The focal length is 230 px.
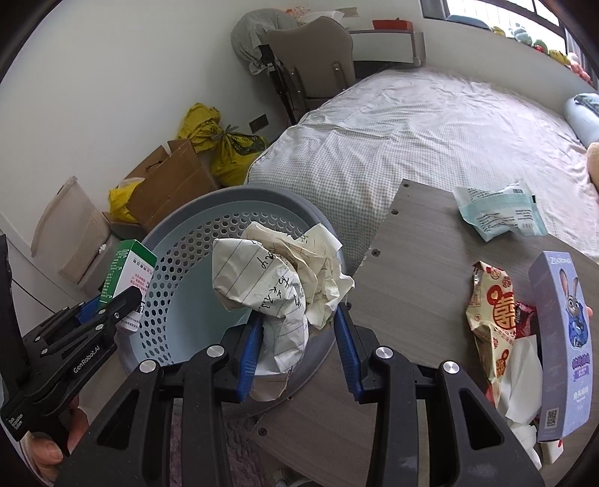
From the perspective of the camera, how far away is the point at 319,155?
1.574 feet

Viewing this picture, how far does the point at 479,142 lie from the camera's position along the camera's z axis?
40.7 centimetres

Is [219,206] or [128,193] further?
[128,193]

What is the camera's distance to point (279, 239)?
10.8 cm

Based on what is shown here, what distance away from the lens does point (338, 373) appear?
0.152 metres

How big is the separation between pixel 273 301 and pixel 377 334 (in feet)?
0.352

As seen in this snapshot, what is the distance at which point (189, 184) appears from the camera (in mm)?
914

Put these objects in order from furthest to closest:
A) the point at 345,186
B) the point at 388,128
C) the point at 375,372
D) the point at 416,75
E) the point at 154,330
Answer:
the point at 416,75 > the point at 388,128 > the point at 345,186 > the point at 154,330 > the point at 375,372

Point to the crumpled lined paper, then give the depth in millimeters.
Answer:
(277, 281), 96 millimeters

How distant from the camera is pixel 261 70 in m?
1.056

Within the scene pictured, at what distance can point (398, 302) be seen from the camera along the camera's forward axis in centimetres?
17.2

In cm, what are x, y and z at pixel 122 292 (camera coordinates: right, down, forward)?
(-14.6, 3.4, 14.6)

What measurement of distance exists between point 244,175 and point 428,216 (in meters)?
1.141

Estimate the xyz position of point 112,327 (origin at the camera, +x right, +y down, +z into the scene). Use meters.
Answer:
(-0.130, 0.054, 0.113)

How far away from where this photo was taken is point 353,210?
1.296 feet

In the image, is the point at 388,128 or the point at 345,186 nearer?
the point at 345,186

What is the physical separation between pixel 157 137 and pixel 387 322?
4.257 ft

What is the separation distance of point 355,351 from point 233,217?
0.272 metres
